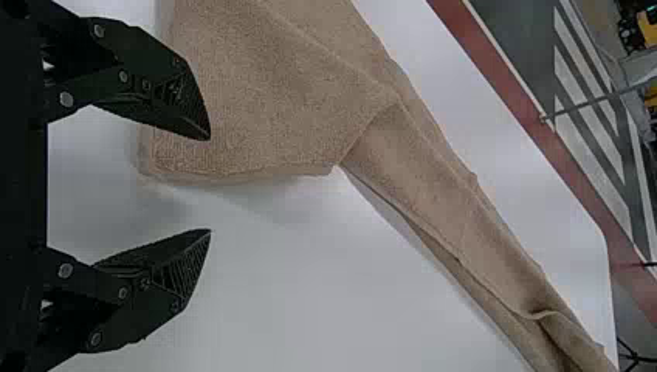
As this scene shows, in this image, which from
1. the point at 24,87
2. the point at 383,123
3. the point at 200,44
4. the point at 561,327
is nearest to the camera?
the point at 24,87

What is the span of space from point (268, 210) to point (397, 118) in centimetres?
17.2

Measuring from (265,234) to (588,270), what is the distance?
0.680m

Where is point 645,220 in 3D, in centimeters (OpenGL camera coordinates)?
(474.4, -54.2, -498.0)

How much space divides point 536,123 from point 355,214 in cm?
345.0

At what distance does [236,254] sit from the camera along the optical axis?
22.7cm

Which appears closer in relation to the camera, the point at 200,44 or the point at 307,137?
the point at 200,44

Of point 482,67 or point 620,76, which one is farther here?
point 620,76

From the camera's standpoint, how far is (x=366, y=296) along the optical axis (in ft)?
0.944

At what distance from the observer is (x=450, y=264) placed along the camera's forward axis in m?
0.365

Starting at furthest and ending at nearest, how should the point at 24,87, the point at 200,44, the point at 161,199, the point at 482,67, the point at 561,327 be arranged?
the point at 482,67 > the point at 561,327 > the point at 200,44 > the point at 161,199 > the point at 24,87

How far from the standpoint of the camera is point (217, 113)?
0.796ft

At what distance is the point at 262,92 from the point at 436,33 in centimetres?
32.4

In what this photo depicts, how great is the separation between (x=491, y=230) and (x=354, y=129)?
0.230 metres

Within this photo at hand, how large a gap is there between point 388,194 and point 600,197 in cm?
472.8

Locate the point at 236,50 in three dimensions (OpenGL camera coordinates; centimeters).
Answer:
(-7.3, 10.6, -26.4)

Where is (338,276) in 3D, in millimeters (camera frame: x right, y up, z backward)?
(8, -75, -276)

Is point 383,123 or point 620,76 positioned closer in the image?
point 383,123

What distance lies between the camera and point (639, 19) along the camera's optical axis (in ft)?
21.639

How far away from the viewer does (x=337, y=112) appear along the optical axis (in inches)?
12.10

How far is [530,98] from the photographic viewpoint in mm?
3160

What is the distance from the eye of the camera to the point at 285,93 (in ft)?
0.933

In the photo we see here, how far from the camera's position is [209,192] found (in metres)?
0.226
